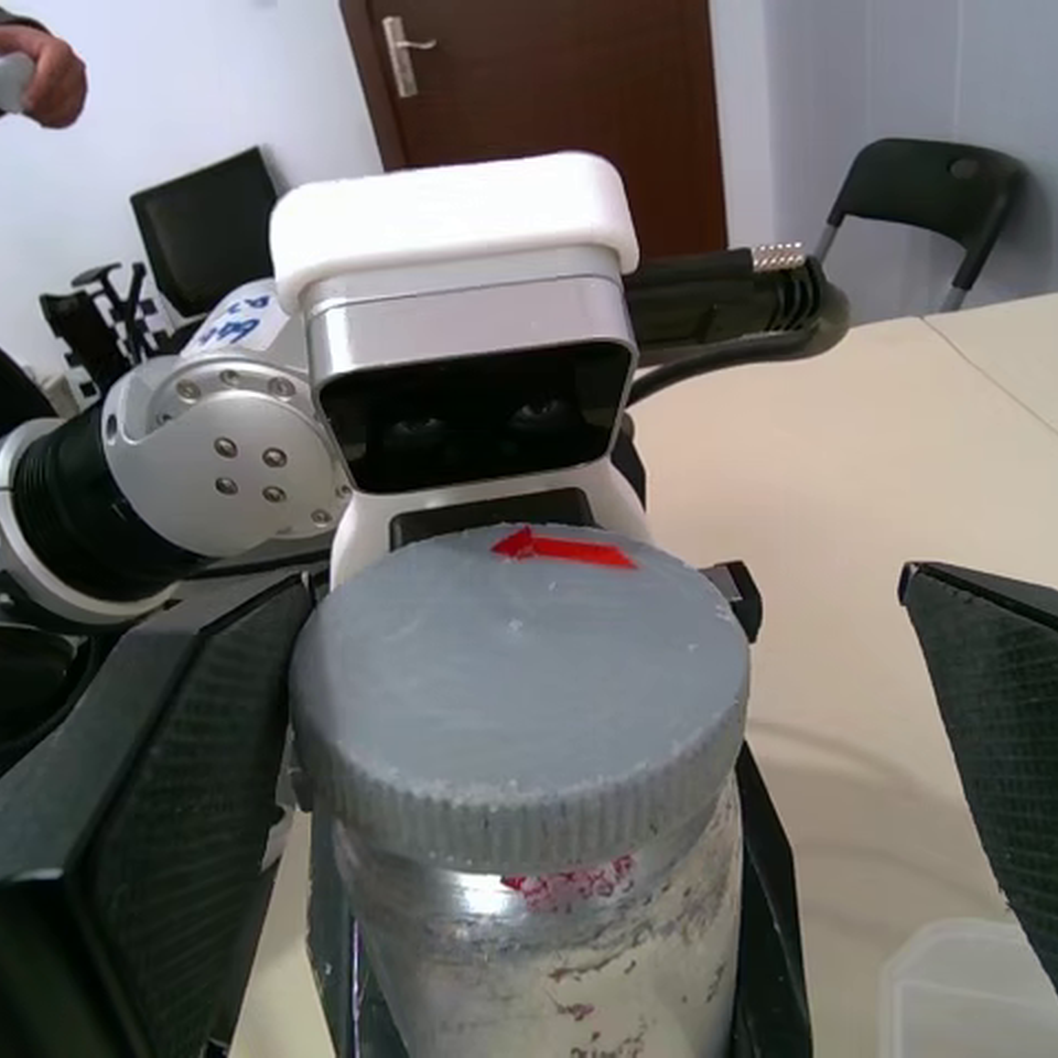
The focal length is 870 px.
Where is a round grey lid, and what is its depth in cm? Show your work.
Location: (521, 699)
Endpoints: (294, 698), (746, 698)
Size in pixels = 746 - 294 = 452 px
Physical size ~ 4.3 cm
Depth = focal length * physical size / size in pixels = 870 * 4.3 / 452 = 8.3 cm
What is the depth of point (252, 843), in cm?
7.7
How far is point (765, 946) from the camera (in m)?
0.10
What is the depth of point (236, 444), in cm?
20.8
